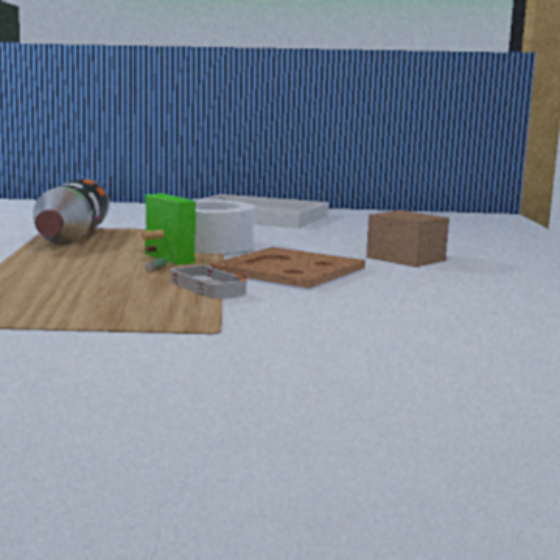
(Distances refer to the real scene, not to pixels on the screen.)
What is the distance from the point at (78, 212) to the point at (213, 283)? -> 0.28 m.
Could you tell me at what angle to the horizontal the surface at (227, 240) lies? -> 90 degrees.
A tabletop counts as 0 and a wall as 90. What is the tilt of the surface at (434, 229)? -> 89 degrees.
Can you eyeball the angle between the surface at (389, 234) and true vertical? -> 0 degrees.
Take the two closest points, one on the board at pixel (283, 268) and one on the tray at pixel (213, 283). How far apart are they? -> 0.03 m.
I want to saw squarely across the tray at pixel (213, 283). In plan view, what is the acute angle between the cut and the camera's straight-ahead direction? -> 53 degrees.
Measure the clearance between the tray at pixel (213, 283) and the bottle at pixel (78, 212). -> 0.19 m.
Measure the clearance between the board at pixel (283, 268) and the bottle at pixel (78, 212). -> 0.19 m.
